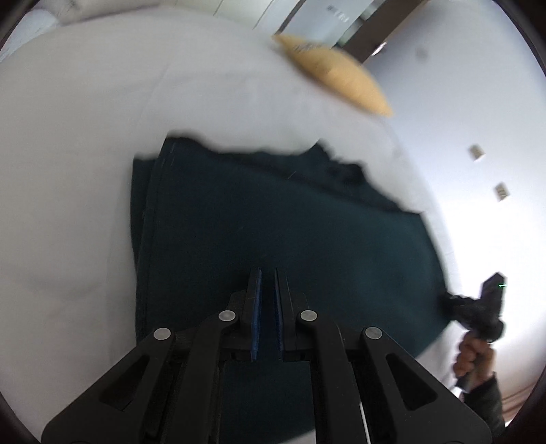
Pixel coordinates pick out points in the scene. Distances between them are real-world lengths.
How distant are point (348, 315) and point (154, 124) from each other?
279 mm

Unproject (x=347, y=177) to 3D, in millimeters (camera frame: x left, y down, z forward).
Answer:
(-117, -66, 295)

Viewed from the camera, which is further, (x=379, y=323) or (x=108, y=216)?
(x=379, y=323)

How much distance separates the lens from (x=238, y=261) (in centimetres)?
15.0

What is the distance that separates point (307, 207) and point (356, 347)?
154mm

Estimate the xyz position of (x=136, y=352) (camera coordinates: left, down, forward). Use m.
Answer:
(0.047, 0.046, 0.053)

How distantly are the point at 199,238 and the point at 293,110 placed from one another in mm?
335

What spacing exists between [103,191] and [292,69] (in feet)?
2.130

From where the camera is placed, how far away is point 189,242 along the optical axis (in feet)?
0.462

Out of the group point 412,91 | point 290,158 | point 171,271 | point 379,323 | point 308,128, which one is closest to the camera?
point 171,271

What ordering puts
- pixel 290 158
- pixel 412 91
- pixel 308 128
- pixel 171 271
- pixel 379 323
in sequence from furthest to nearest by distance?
pixel 412 91, pixel 308 128, pixel 290 158, pixel 379 323, pixel 171 271

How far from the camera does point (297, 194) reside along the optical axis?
8.27 inches

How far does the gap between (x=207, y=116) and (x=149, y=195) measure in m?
0.152

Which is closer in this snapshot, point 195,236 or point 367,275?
point 195,236

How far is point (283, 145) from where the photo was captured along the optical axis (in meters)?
0.286

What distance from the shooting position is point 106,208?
129 mm

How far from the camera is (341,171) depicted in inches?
11.72

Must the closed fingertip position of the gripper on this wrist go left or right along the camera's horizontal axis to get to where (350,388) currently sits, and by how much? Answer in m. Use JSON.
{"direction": "right", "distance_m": 0.023}

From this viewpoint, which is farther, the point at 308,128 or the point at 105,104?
the point at 308,128

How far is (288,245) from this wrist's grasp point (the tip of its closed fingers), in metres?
0.049

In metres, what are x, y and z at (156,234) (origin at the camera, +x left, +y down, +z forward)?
(0.078, 0.009, 0.131)

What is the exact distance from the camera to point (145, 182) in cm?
14.8

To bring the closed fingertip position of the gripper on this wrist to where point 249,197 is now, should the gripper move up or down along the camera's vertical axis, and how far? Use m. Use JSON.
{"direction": "up", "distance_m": 0.056}

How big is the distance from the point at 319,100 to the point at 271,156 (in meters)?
0.368

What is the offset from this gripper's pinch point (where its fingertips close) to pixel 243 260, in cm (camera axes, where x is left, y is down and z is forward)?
(1.8, -0.7, 2.1)

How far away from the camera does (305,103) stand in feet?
1.371

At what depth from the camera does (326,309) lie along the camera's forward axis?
0.537 ft
